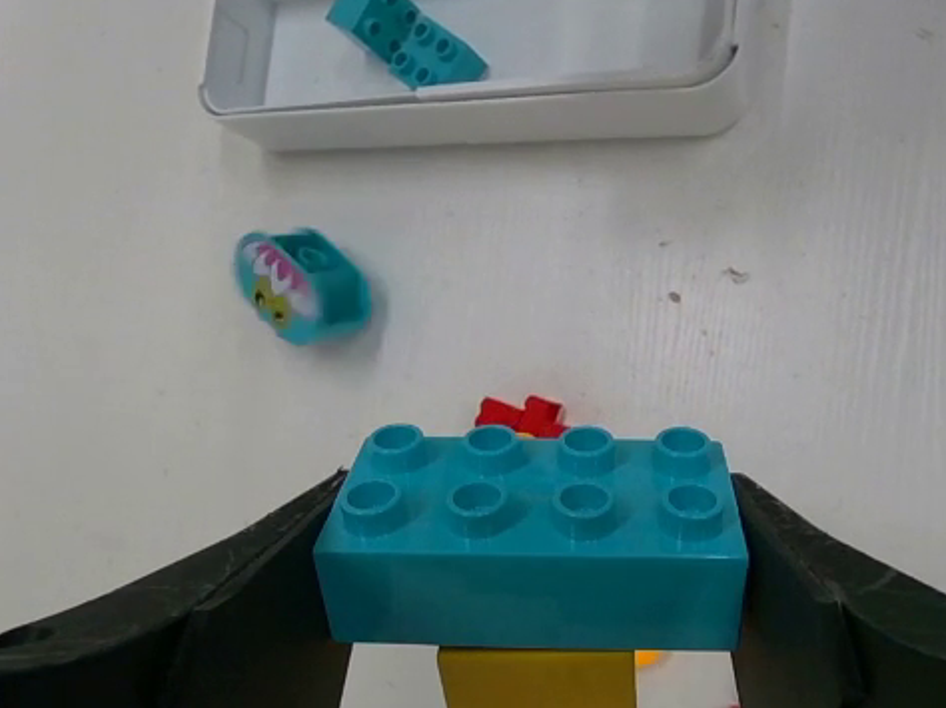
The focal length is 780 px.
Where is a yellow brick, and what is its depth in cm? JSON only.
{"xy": [539, 693], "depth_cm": 12.8}
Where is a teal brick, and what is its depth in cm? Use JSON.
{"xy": [402, 26], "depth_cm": 38.1}
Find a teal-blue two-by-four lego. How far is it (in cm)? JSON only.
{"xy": [533, 537], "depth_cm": 11.6}
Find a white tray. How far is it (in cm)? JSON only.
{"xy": [503, 110], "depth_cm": 33.4}
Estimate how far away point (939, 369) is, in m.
0.299
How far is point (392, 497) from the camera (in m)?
0.119
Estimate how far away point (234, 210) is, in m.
0.428
